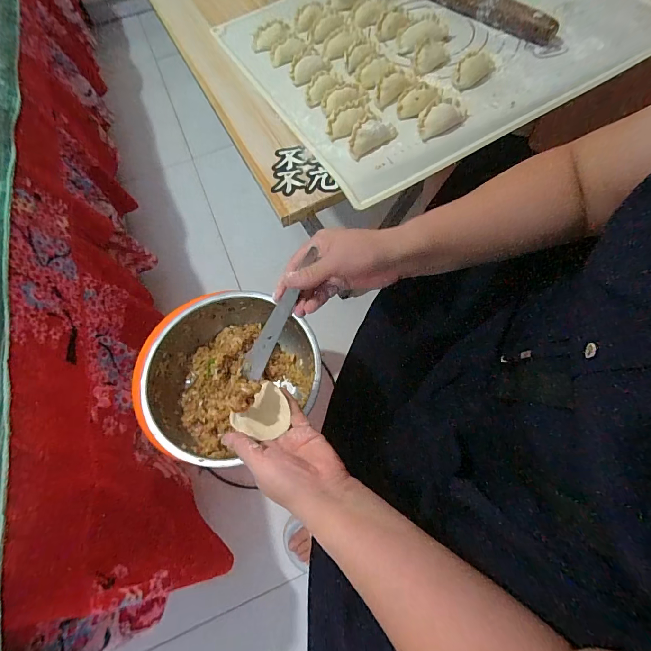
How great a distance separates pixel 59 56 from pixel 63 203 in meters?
0.608

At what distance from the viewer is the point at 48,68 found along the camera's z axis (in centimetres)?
88.5

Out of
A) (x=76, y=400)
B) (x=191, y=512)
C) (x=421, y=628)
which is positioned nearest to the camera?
(x=421, y=628)

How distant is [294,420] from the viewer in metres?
0.374

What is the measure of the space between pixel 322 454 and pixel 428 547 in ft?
0.372

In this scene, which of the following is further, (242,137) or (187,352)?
(187,352)

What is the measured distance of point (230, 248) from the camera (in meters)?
1.053

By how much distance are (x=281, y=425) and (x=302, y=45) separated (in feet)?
1.545

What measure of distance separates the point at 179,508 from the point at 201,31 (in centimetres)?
73.9

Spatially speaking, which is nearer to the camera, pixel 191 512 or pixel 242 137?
pixel 242 137

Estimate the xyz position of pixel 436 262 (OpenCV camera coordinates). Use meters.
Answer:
(0.111, -0.064, 0.361)

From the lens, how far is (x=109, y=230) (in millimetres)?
775

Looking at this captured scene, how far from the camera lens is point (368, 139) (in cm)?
38.7

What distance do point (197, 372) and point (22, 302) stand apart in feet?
0.806

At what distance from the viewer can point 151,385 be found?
0.472m

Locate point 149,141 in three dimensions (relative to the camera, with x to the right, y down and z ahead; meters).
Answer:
(-0.668, -0.699, 1.369)

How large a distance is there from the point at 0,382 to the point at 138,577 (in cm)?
29.0

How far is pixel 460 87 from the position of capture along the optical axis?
42.2 centimetres

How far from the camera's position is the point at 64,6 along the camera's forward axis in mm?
1184

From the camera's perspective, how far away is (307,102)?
43.3 centimetres

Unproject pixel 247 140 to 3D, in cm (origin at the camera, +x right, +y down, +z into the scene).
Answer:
(-9.2, -21.6, 42.0)

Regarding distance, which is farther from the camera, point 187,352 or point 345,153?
point 187,352

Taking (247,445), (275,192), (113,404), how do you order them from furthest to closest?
(113,404) → (275,192) → (247,445)
